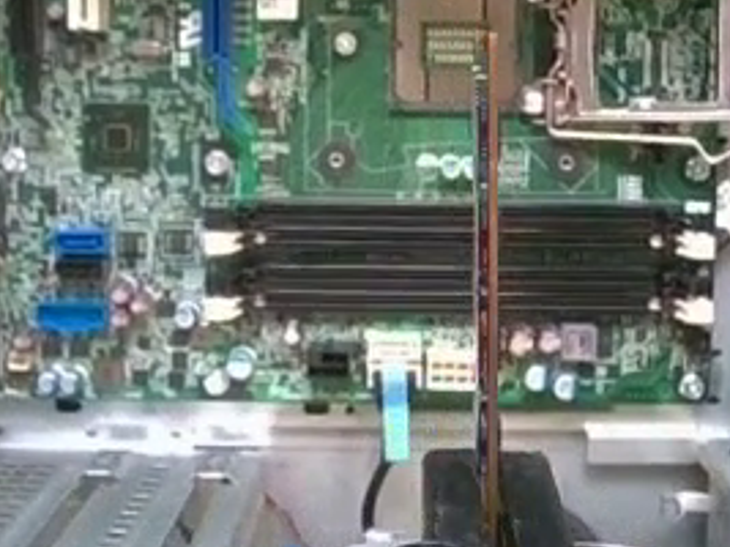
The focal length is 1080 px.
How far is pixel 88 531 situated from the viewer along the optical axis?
0.32 m

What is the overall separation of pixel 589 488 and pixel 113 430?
165 millimetres

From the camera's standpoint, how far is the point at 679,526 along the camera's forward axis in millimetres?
383

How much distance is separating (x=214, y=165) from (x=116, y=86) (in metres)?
0.04

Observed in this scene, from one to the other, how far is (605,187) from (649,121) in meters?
0.03

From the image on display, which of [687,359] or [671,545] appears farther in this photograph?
[671,545]

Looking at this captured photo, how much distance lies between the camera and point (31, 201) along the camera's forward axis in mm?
359

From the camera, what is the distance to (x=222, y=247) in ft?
1.12

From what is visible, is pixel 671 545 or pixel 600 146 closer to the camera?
pixel 600 146

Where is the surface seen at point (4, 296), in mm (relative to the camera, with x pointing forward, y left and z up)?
(364, 119, -7)

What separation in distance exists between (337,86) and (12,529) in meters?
0.16

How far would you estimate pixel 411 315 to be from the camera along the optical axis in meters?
0.36

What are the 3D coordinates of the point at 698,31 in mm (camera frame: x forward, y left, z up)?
(340, -108, 79)

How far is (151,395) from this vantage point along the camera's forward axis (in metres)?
0.37

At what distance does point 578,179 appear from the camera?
1.150ft

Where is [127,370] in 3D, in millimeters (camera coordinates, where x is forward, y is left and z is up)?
(368, 78, -31)

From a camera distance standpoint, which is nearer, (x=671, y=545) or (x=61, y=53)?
(x=61, y=53)

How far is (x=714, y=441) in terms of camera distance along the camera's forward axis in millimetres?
367

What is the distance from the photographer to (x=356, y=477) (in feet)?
1.27

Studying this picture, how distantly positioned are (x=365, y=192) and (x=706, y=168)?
0.368ft
